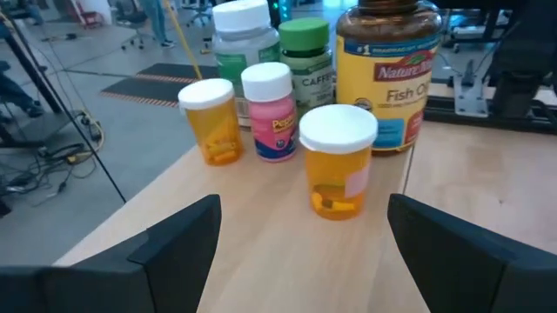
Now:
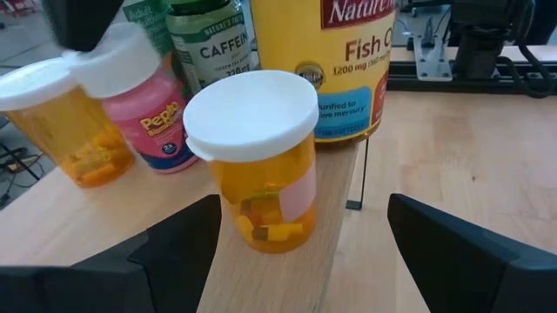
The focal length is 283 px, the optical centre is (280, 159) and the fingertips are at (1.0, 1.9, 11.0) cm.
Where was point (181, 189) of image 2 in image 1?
[280, 174]
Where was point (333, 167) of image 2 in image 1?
[376, 168]
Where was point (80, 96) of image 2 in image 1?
[230, 104]
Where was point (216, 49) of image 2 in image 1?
[313, 80]
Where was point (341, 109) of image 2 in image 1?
[383, 130]
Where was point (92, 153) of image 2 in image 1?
[225, 142]
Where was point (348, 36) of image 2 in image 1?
[390, 87]
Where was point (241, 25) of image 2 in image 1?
[330, 66]
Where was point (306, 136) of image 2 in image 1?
[369, 145]
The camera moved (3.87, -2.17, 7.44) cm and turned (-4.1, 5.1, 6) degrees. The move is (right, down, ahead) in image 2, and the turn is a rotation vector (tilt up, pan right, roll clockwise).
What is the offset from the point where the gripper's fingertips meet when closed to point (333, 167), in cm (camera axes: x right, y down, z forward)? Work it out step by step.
Match in image 1: (376, 168)
Lens distortion: small
With the camera's turn undone = (376, 168) rotated by (4.1, -5.1, -6) degrees = (348, 139)
Parallax in y = 139 - 167 = -28 px
Pixels from centre = 139 - 159 = -20 px
Depth = (focal length * move down - pixels from centre * move ahead) / parallax = (283 * (-2.17) - (-20) * 7.44) / (-28) = (-614.11 - (-148.8)) / (-28) = -465.31 / (-28) = 16.6 cm
Right of the camera = (x - centre x) * depth / focal length = (333 - 280) * 16.6 / 283 = 3.1 cm
Down from the camera = (y - centre y) * depth / focal length = (167 - 159) * 16.6 / 283 = 0.5 cm
From the fingertips = (right, down, depth) - fingertips = (3.1, 0.5, 16.6) - (1.0, 1.9, 11.0) = (2.1, -1.4, 5.6) cm
Between the fingers? no
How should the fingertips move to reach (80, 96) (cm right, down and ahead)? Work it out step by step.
Match in image 1: (230, 104)
Lens distortion: small
With the camera's turn undone = (230, 104) rotated by (4.1, -5.1, -6) degrees = (196, 88)
Parallax in x = 196 - 80 = 116 px
Pixels from centre = 196 - 280 = -84 px
Depth = (focal length * move right - pixels from centre * move ahead) / parallax = (283 * 3.87 - (-84) * 7.44) / 116 = (1095.21 - (-624.96)) / 116 = 1720.17 / 116 = 14.8 cm
Right of the camera ~ -10.6 cm
Down from the camera ~ -3.4 cm
From the fingertips = (right, down, depth) - fingertips = (-10.6, -3.4, 14.8) - (1.0, 1.9, 11.0) = (-11.6, -5.3, 3.8) cm
Between the fingers? no
